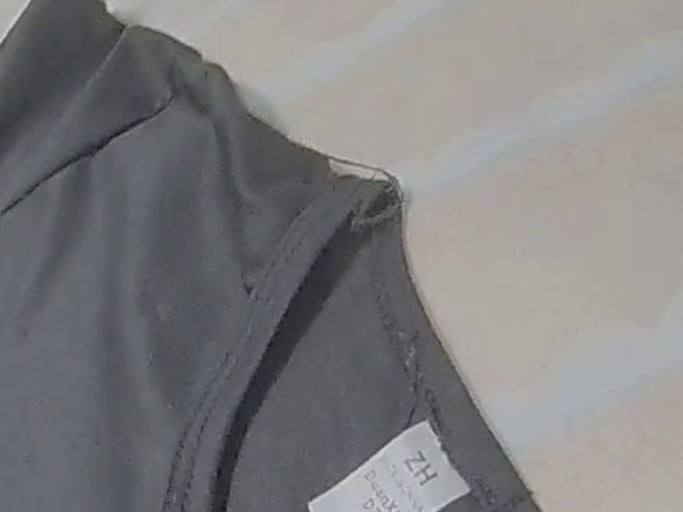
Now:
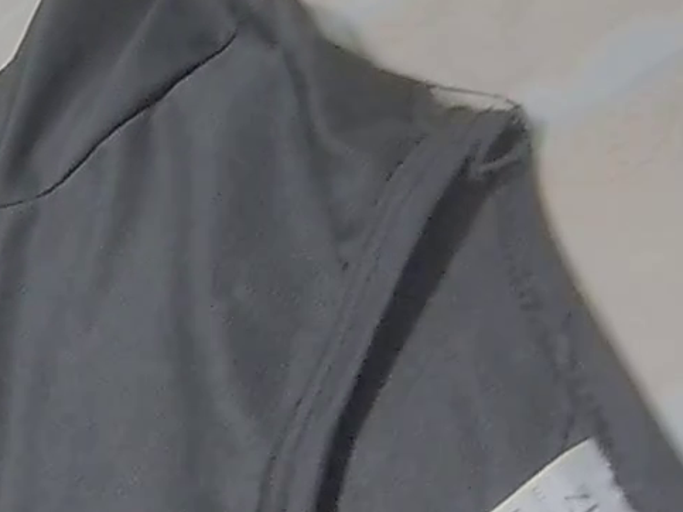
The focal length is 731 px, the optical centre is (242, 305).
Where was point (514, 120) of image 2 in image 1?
[389, 189]
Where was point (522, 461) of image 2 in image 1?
[376, 437]
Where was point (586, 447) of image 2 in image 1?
[423, 425]
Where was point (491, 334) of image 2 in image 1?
[358, 347]
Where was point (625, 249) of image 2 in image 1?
[464, 289]
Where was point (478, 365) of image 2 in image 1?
[347, 369]
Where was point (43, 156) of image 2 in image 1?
out of view
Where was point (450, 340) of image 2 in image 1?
[327, 350]
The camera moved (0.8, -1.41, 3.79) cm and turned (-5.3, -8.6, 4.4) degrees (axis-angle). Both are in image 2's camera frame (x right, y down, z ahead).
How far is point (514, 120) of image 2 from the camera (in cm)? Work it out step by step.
Match in image 1: (389, 189)
Lens distortion: too large to triangulate
Estimated depth ≈ 14.4 cm
